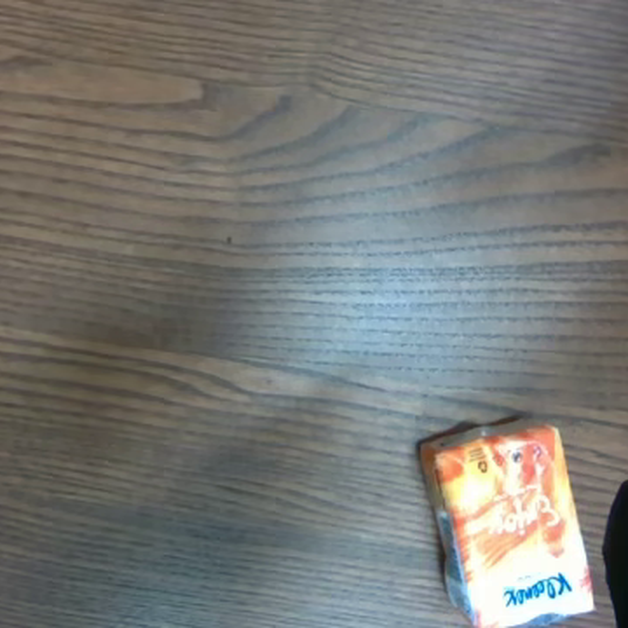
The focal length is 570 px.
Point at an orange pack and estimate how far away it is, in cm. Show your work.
Location: (494, 468)
Edges: (442, 539), (574, 512)
Size in the image = √((574 - 442)² + (539 - 512)²) = 135 px
Real size ≈ 5.2 cm
Depth = focal length · real size / size in the image = 570 · 5.2 / 135 = 22.0 cm
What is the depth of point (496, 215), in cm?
25.3
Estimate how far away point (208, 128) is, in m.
0.253
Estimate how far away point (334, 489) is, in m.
0.250
